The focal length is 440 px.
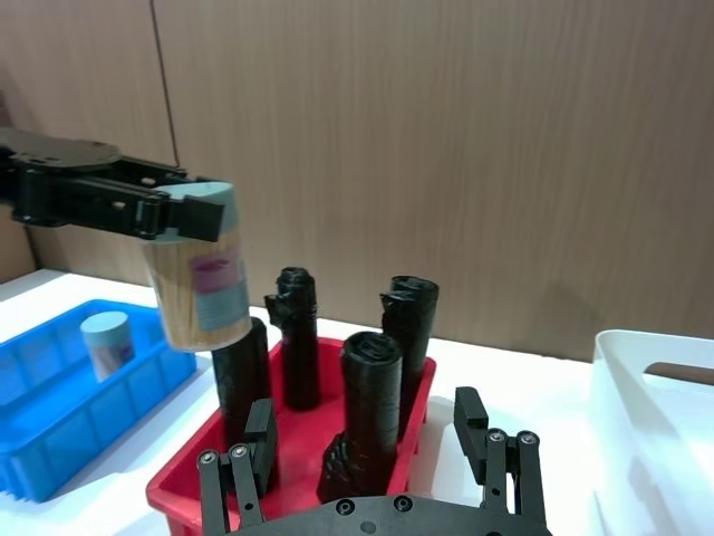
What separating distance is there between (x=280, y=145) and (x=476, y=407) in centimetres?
54.2

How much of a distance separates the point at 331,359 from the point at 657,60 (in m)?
0.462

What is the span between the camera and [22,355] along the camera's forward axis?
0.506 metres

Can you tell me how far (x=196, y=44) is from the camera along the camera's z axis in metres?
0.609

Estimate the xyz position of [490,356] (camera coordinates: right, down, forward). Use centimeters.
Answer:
(18.5, 12.1, 60.1)

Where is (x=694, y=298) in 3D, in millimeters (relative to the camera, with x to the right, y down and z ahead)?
(398, 35, 511)

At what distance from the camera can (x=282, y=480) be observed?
0.408 metres

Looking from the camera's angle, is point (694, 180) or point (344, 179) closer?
point (694, 180)

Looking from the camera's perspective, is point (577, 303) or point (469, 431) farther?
point (577, 303)

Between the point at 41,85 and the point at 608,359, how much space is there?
3.008ft

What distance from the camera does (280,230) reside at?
671 mm

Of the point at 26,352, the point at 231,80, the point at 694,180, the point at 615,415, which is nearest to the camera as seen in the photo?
the point at 615,415

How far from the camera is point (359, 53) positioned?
53.9 centimetres

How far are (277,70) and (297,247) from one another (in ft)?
0.814

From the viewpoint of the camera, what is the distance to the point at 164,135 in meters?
0.680

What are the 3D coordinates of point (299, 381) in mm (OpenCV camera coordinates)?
(-60, 123, 477)

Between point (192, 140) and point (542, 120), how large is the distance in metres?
0.492

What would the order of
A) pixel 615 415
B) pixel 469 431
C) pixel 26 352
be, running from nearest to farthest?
pixel 469 431 < pixel 615 415 < pixel 26 352

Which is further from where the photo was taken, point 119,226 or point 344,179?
point 344,179

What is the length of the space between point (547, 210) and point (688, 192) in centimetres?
14.3

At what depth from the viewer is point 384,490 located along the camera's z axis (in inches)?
13.64

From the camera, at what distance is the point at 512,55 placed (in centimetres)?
48.4

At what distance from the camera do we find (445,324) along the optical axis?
63.5 centimetres
